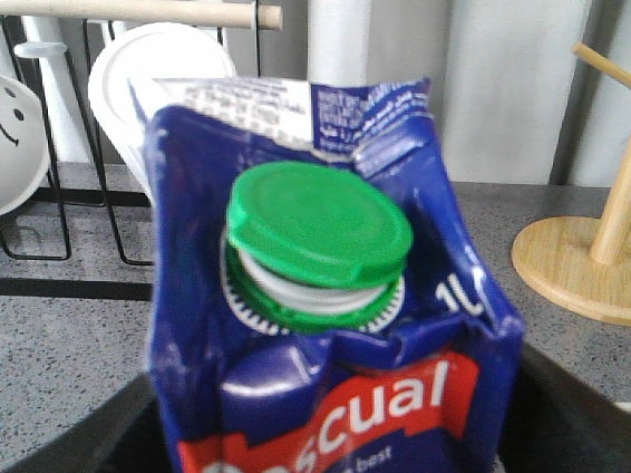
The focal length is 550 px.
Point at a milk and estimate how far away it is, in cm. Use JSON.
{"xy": [324, 336], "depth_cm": 7.7}
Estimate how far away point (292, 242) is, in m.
0.078
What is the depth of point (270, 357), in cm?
7.5
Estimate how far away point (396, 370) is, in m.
0.082
